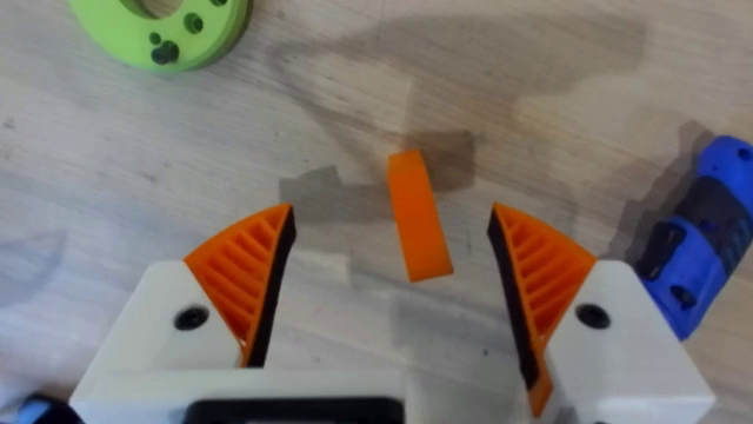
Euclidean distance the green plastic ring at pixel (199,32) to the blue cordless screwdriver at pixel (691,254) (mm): 297
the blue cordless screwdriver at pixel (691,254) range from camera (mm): 244
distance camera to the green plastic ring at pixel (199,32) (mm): 226
